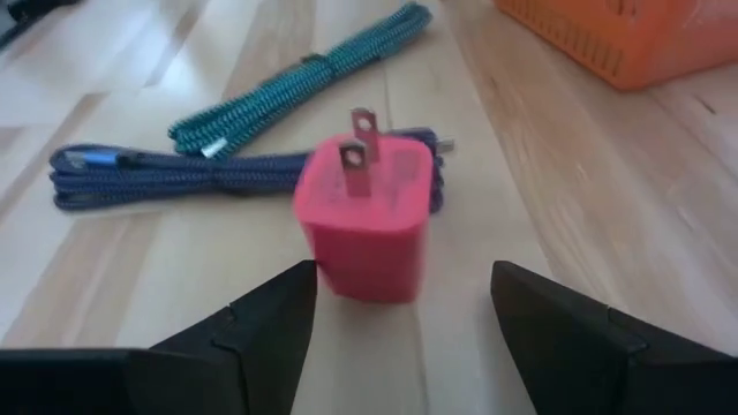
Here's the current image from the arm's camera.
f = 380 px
In a straight line, how far is the pink plug from the fingertips?
1) 1.5 cm
2) 3.0 cm
3) 0.7 cm
4) 0.4 cm
Answer: 2) 3.0 cm
